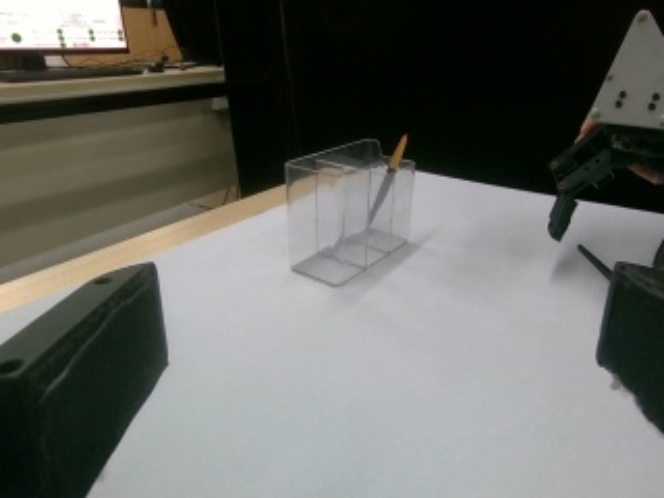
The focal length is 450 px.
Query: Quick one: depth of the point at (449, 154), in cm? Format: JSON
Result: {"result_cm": 121.9}
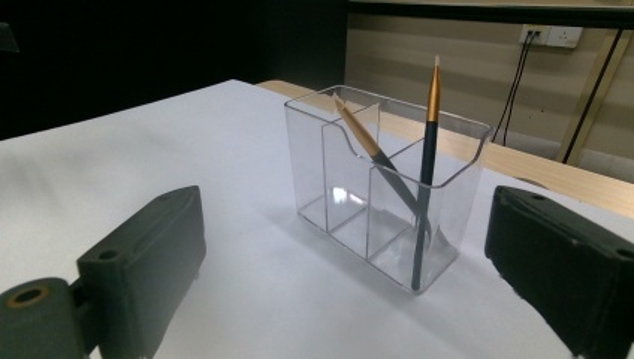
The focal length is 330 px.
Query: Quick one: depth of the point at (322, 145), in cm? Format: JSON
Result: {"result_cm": 22.2}
